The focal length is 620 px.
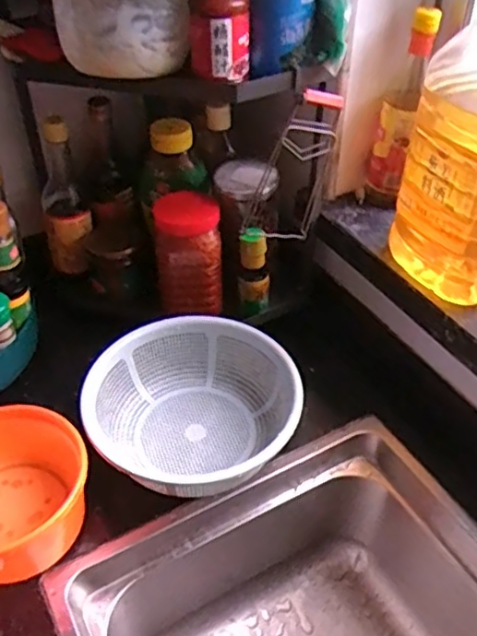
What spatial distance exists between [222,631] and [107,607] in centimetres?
20.9

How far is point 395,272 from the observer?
72.7cm

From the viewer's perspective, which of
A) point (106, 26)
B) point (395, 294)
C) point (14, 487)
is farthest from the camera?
point (395, 294)

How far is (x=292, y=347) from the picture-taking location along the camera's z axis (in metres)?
0.871

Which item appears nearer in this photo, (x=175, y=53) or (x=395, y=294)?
(x=175, y=53)

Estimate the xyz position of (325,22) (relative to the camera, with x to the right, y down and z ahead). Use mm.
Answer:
(90, -306, 647)

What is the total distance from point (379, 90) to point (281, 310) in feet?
1.034

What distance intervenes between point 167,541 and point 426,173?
0.484 meters

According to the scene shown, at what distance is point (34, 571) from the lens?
0.625m

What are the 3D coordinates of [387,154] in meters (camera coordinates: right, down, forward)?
(0.193, -0.212, 0.804)

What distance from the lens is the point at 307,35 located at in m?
0.646

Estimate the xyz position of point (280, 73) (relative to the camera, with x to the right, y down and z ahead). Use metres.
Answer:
(0.044, -0.256, 0.654)

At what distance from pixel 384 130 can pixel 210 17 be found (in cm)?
29.6

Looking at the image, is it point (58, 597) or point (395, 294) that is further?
point (395, 294)

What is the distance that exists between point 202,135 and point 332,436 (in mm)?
442

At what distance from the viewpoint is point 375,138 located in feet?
2.702

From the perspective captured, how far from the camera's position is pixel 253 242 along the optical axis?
0.819 meters

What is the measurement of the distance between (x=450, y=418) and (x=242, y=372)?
27.1cm

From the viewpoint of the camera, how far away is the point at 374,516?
0.781 meters

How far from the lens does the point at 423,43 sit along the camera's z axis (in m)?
0.723

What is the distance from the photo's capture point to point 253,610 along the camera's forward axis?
0.808m

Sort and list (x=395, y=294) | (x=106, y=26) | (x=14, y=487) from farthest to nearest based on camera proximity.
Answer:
(x=395, y=294)
(x=14, y=487)
(x=106, y=26)
